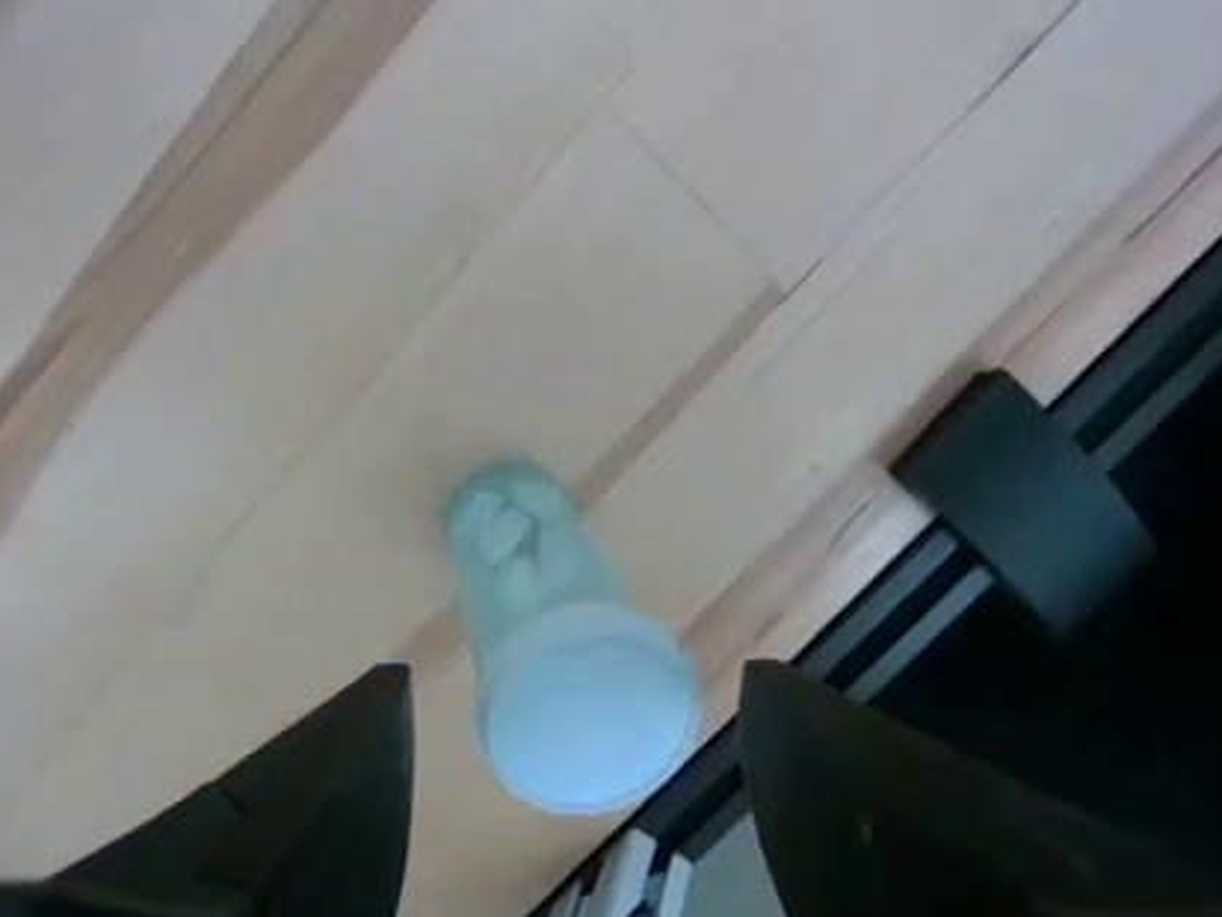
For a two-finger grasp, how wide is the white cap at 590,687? approx. 2.9cm
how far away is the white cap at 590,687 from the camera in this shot approx. 12.3cm
